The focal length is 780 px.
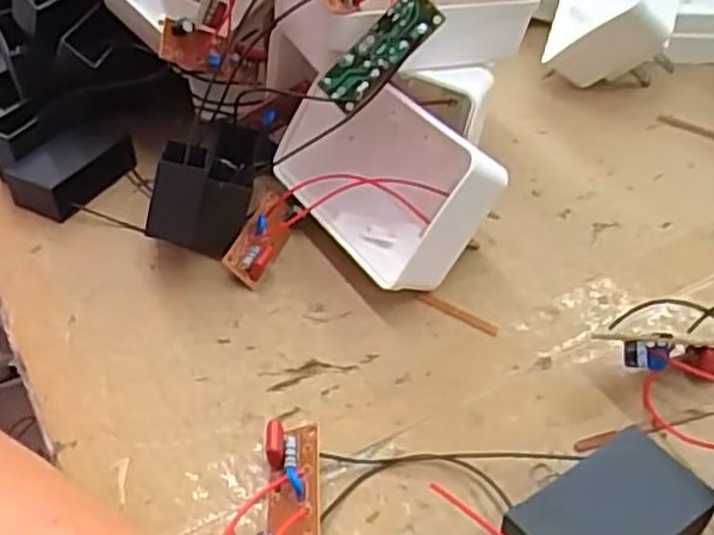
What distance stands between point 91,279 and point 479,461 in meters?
0.160

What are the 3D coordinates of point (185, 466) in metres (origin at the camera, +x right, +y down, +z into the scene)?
(-0.052, 0.060, 0.231)

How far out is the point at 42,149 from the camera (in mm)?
318

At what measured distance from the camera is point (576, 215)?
0.320 metres

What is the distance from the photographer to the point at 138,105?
0.358 meters

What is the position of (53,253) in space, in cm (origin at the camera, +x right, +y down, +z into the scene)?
(-12.3, -0.6, 30.5)

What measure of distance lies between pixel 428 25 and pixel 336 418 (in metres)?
0.131

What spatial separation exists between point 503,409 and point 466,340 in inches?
1.18

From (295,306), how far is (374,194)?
0.169 ft

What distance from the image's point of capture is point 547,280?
0.291 m

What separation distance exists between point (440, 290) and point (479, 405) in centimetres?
5.1

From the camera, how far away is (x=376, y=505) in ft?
0.729

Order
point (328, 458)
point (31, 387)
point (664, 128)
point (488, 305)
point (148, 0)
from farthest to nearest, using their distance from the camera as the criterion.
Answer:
point (664, 128)
point (148, 0)
point (488, 305)
point (31, 387)
point (328, 458)

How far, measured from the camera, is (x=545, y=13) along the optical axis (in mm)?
427

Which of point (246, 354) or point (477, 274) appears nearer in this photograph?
point (246, 354)

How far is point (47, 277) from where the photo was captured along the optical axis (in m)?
0.293

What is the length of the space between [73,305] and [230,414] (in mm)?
81

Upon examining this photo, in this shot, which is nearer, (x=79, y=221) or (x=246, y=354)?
(x=246, y=354)

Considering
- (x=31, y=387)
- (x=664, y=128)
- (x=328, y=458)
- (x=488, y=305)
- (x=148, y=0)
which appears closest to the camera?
(x=328, y=458)

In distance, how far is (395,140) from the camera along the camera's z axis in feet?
1.033

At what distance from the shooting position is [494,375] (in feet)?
0.847

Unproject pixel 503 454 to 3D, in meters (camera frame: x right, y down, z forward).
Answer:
(0.042, 0.054, 0.228)

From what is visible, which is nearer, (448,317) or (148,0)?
(448,317)
